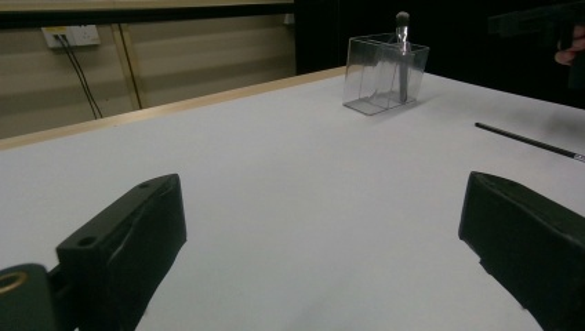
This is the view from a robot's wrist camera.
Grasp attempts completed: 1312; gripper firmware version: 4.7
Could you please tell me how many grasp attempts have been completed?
1312 grasp attempts

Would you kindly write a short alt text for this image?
A robot gripper's view of a white tabletop with a clear divided holder containing a brush, and a thin dark stick lying to the right.

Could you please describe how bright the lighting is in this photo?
The lighting is rather dim, with the area at the upper right falling into near-black darkness.

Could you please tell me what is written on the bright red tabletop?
The tabletop is actually white, and no writing can be seen on it.

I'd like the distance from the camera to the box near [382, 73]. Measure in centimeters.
About 41.6 cm

